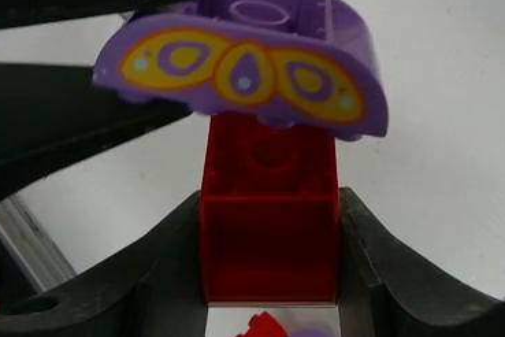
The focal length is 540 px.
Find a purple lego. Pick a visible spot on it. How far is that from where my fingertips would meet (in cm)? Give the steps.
Where the fingertips would meet: at (275, 200), depth ≈ 14.9 cm
Purple lego: at (278, 54), depth ≈ 10.7 cm
Ahead = object depth − fingertip depth = 10.7 − 14.9 = -4.2 cm
Right of the fingertips ≈ 0.2 cm
Down from the fingertips ≈ -3.4 cm
Distance = √(ahead² + right² + down²) = √((-4.2)² + 0.2² + (-3.4)²) = 5.4 cm
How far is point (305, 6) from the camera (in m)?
0.136
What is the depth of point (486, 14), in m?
0.341
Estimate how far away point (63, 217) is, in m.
0.495
